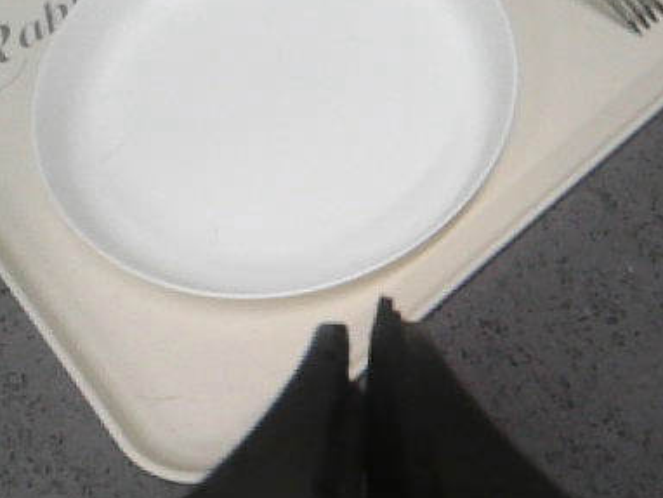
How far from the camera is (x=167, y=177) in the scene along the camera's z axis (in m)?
0.329

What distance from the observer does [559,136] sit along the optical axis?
31.6 cm

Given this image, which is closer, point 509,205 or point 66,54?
point 509,205

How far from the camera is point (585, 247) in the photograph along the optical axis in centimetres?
29.7

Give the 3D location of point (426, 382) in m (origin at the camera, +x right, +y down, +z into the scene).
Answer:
(0.011, 0.015, 0.099)

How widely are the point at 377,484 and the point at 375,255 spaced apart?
0.201 m

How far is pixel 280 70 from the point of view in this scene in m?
0.345

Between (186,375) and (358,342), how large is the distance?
0.059 metres

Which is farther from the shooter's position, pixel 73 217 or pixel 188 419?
pixel 73 217

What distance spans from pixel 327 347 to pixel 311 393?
1.5cm

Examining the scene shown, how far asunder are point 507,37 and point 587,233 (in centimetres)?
8.2

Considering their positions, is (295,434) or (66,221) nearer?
(295,434)

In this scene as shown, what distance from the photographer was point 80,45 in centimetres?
34.9

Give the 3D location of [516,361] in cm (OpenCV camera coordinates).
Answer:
(6.1, 3.7, 28.2)

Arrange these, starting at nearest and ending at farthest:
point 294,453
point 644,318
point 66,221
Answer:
point 294,453
point 644,318
point 66,221

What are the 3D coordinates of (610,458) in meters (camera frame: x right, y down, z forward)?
(0.086, 0.065, 0.265)

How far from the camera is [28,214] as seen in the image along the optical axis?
0.332 meters

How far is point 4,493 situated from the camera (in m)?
0.287

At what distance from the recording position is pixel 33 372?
1.000ft

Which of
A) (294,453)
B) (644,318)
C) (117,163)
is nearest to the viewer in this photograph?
(294,453)

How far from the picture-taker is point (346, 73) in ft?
1.112

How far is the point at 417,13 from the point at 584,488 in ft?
0.637

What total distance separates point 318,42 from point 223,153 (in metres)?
0.063
